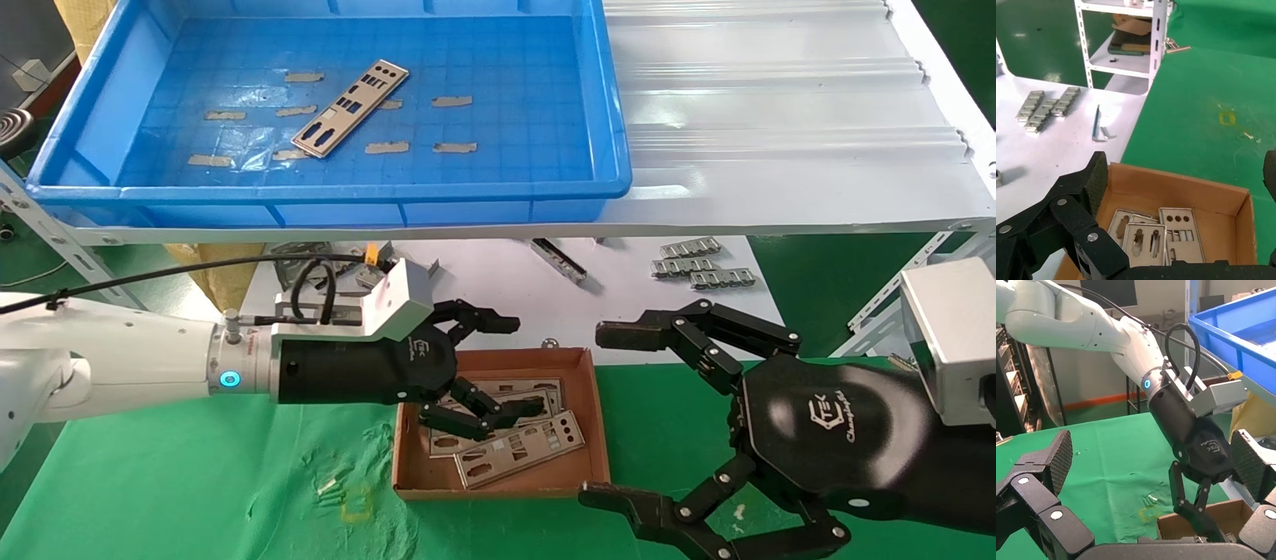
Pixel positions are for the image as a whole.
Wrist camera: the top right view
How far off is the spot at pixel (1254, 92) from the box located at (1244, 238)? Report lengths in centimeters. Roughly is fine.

approx. 36 centimeters

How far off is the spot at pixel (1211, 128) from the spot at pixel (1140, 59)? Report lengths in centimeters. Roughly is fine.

approx. 126 centimeters

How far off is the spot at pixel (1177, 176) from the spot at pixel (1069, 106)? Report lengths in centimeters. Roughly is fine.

approx. 46 centimeters

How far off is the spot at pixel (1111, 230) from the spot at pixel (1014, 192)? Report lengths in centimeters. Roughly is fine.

approx. 27 centimeters

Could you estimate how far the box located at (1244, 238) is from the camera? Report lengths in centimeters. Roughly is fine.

approx. 27 centimeters

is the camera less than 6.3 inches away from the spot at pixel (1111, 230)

nope

